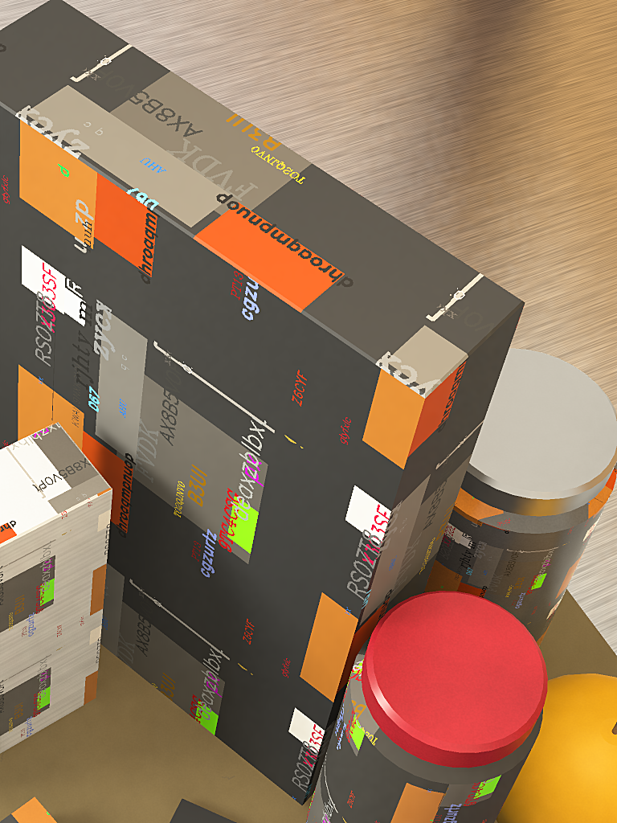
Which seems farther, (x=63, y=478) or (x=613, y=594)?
(x=613, y=594)

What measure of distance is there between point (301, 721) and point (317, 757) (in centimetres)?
2.1

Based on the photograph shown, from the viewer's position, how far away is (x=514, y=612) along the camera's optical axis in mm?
696

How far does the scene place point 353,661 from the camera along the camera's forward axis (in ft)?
2.064

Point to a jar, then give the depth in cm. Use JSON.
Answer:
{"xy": [434, 716], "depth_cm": 58.2}

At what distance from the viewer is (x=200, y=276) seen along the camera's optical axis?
1.767 ft

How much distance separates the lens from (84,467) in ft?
2.017

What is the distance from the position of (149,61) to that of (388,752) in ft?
0.822

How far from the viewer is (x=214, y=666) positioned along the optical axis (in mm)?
689

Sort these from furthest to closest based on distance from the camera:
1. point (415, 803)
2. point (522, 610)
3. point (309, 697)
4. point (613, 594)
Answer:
point (613, 594)
point (522, 610)
point (309, 697)
point (415, 803)

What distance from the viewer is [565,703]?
676 mm

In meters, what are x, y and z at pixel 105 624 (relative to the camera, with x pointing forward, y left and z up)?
(0.731, 0.087, -0.091)

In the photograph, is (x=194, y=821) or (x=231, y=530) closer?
(x=231, y=530)

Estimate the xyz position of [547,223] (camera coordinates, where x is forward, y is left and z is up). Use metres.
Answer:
(1.866, -0.261, 0.205)

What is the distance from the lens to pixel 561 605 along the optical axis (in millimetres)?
793

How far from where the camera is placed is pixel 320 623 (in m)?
0.616

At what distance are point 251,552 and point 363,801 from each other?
0.100 metres

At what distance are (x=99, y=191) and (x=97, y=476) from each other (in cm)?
11.5
